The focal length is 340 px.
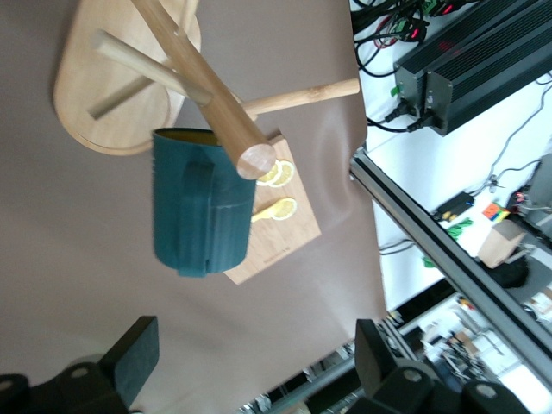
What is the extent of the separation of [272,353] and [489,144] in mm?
1032

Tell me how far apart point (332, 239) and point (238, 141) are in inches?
29.07

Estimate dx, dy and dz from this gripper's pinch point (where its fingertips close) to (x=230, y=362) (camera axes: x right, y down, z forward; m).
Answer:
(-0.157, 0.470, 1.001)

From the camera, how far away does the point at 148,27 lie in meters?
0.363

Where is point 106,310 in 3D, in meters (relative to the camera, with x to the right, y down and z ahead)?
(-0.348, 0.203, 0.671)

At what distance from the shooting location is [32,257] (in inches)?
20.00

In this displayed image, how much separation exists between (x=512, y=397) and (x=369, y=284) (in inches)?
47.74

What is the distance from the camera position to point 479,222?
4.498 ft

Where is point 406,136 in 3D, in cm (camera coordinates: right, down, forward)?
(28.9, -16.7, 75.1)

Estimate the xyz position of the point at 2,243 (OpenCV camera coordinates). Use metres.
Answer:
(-0.392, 0.047, 0.470)

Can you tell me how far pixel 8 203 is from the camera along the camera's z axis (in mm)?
435

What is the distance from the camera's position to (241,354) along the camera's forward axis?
3.811 feet

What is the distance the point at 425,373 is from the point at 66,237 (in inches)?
21.77

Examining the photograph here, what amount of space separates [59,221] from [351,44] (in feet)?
1.673

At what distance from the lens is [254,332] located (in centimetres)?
107.8

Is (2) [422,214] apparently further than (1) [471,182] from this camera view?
No

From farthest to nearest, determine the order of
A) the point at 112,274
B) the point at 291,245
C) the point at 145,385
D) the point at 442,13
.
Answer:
the point at 145,385 > the point at 291,245 > the point at 112,274 > the point at 442,13

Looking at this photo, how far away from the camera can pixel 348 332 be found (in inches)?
62.01

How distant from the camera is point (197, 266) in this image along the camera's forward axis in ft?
0.749

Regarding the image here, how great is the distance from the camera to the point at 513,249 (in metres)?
1.518

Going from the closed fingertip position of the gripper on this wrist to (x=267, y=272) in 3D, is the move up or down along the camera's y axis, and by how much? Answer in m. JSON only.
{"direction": "down", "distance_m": 0.095}

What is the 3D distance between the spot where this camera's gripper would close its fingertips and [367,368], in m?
0.057

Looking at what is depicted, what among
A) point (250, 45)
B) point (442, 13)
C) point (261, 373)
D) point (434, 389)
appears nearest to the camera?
point (434, 389)

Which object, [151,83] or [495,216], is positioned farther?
[495,216]

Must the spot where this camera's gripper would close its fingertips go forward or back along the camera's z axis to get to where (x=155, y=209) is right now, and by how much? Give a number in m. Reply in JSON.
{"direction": "forward", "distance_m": 0.061}

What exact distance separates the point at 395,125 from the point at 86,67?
0.572 m

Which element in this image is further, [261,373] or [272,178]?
[261,373]
